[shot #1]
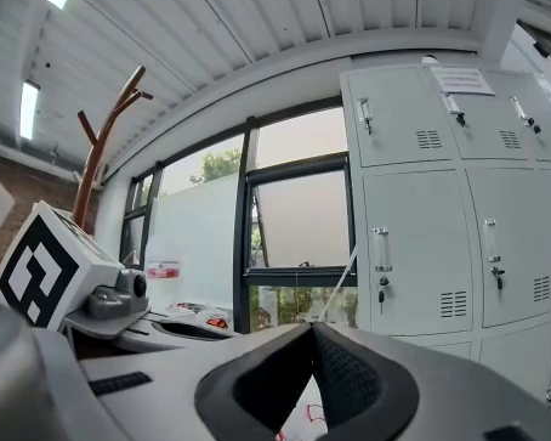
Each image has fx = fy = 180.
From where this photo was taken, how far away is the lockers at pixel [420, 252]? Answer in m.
0.344 m

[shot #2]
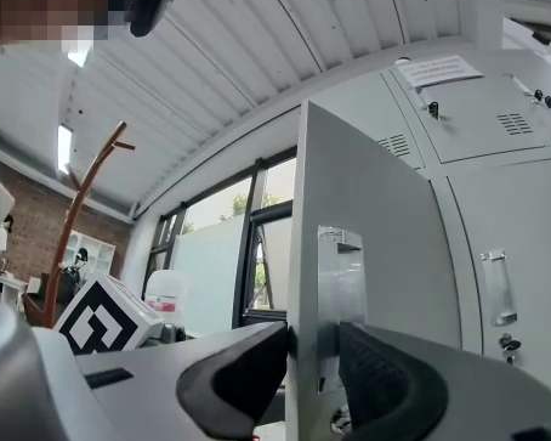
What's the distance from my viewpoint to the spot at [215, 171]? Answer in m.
2.266 m

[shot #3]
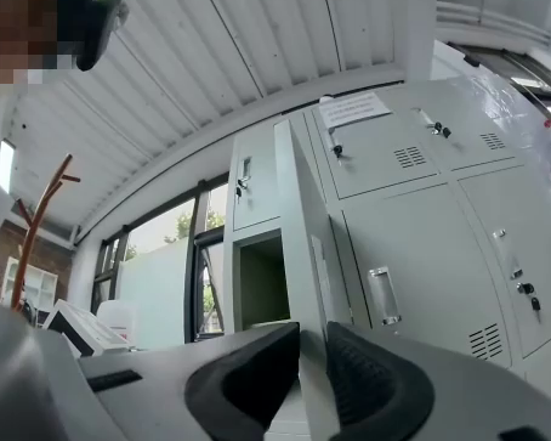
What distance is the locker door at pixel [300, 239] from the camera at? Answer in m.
0.127 m

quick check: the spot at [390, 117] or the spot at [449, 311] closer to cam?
The spot at [449, 311]

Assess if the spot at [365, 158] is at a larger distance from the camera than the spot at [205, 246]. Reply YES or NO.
NO

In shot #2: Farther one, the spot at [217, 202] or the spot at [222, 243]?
The spot at [217, 202]

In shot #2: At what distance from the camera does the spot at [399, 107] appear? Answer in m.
0.345 m

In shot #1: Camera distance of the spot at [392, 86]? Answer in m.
0.470 m

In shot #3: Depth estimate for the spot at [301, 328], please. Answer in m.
0.106 m

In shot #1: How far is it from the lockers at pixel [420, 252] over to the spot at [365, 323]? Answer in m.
0.221 m

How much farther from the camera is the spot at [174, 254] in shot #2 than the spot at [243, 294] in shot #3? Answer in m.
2.111 m

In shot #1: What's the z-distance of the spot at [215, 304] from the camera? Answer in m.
1.569 m

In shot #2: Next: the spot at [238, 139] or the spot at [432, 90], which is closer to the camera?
The spot at [432, 90]

